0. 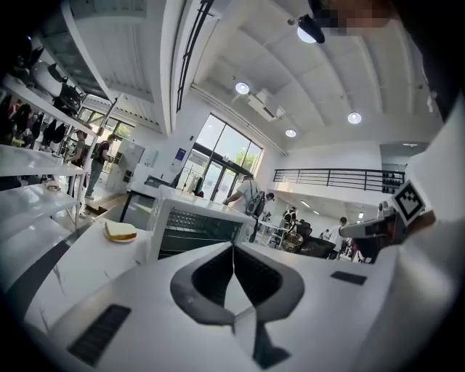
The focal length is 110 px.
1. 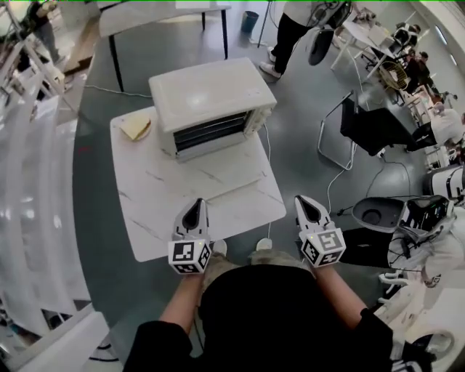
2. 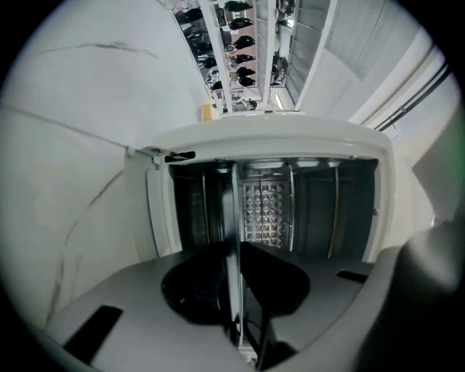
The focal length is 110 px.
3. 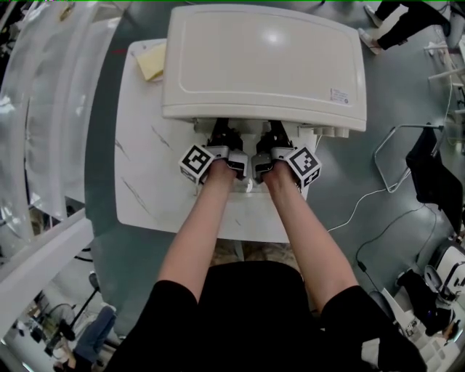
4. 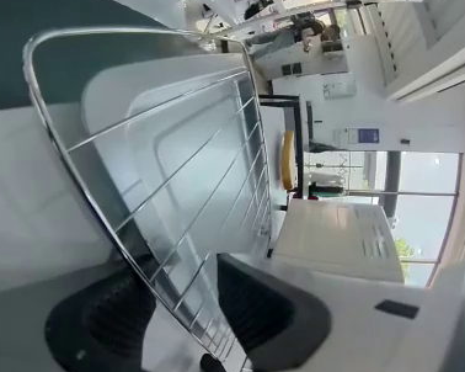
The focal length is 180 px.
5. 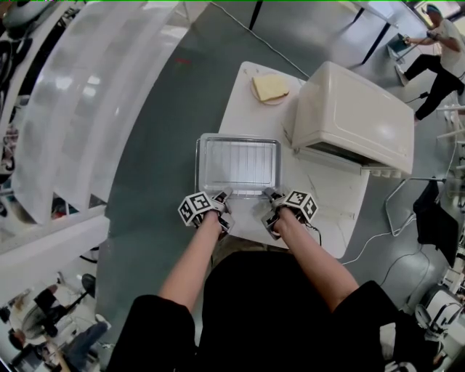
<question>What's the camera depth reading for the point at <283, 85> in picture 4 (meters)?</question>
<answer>3.58</answer>
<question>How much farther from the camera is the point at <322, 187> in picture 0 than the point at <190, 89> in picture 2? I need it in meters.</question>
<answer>3.37</answer>
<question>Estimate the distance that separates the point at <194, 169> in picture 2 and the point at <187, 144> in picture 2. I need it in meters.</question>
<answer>0.04</answer>
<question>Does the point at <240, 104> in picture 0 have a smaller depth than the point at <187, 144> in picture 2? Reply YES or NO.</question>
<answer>NO</answer>
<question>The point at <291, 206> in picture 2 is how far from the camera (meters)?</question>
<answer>0.31</answer>
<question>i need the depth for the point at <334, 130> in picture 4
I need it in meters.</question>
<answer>3.60</answer>
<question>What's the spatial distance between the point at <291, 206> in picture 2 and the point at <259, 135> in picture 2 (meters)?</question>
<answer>0.30</answer>
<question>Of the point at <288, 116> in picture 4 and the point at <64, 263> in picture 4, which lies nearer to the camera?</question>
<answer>point at <64, 263> in picture 4</answer>
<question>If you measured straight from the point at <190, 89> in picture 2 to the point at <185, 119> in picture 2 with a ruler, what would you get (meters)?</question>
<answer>0.09</answer>
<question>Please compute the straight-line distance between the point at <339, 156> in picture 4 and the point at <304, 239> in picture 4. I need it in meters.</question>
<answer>3.99</answer>
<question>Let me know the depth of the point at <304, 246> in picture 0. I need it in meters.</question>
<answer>1.03</answer>
